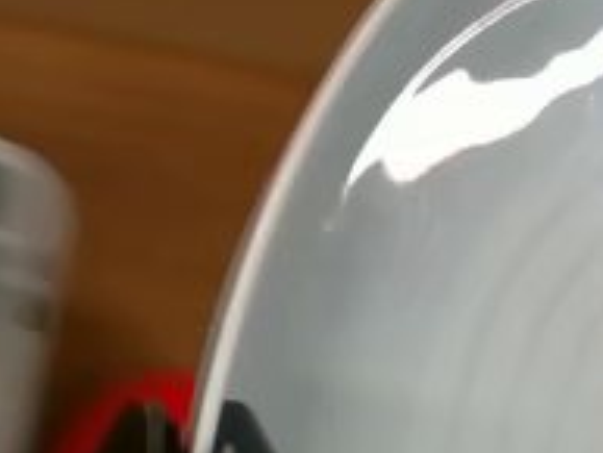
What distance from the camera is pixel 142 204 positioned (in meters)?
0.470

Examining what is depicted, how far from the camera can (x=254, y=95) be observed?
52.9 cm

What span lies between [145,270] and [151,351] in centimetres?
3.9

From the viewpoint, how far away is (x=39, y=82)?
1.606ft

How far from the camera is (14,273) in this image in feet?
1.061

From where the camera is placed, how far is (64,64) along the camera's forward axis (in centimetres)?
50.1

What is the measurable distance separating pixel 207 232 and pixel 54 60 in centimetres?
12.1

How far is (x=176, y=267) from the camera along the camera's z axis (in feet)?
1.503

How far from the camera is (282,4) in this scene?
1.625ft

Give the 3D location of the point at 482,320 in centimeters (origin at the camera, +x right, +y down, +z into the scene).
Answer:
(2.4, 1.2, 14.5)

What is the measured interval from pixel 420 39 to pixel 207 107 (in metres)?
0.388

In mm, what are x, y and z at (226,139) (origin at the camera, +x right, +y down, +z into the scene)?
(-39, -44, 507)

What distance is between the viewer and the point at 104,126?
0.488 m

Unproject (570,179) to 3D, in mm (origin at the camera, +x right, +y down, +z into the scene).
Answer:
(38, -7, 150)

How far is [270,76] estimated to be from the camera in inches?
21.18

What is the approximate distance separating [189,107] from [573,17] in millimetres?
379

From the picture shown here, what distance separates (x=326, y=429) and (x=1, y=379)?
0.685 feet
